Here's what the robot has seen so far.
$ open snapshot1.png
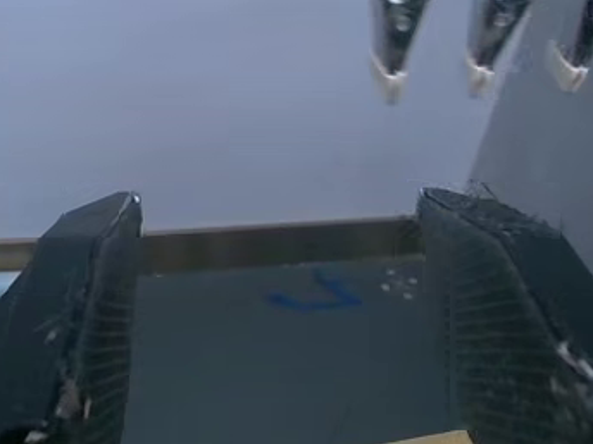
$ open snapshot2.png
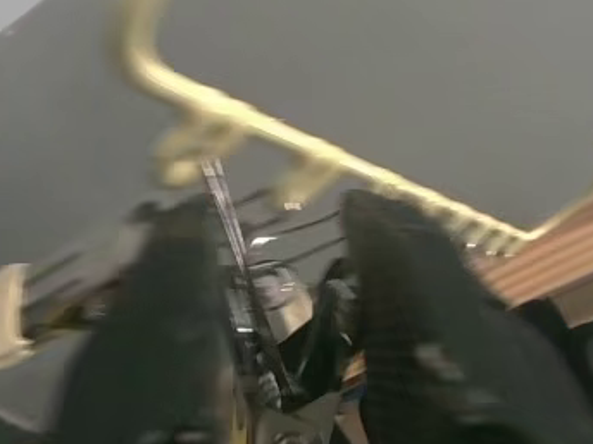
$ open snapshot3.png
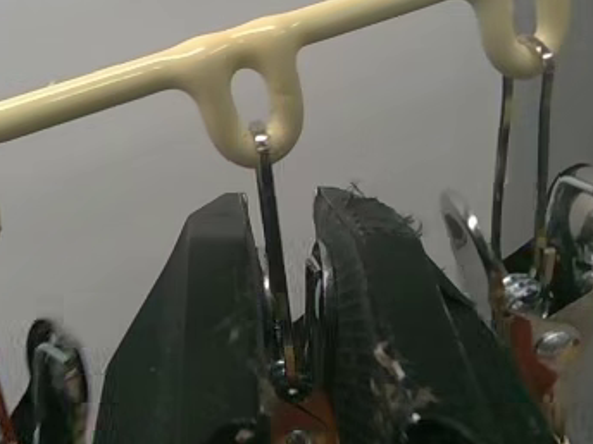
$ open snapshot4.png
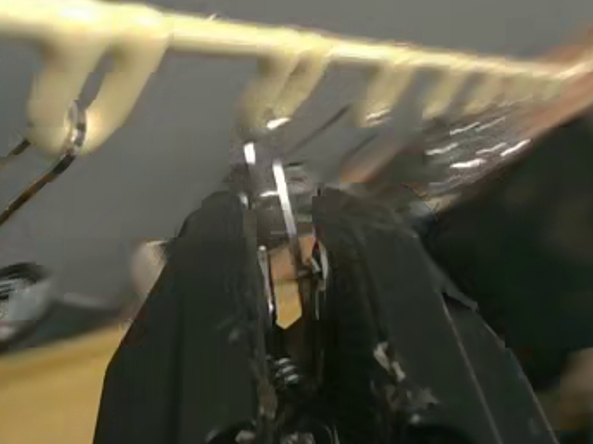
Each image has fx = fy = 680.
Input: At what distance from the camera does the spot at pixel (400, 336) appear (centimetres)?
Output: 6.7 cm
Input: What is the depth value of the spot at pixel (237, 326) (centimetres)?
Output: 6.9 cm
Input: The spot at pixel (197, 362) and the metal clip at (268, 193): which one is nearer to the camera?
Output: the spot at pixel (197, 362)
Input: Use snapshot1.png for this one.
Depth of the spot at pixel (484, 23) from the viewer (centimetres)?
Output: 27.8 cm
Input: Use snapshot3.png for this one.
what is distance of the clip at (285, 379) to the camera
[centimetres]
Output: 8.9 cm
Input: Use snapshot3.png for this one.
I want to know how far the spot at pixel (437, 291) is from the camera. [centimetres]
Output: 7.5 cm
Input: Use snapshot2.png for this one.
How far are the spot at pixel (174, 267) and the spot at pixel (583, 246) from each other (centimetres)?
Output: 46.8 cm
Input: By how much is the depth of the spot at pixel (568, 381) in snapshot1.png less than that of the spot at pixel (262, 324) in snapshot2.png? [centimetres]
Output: 3.3 cm
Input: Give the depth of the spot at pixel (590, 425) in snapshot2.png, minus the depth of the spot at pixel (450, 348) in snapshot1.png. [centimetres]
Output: -3.0 cm
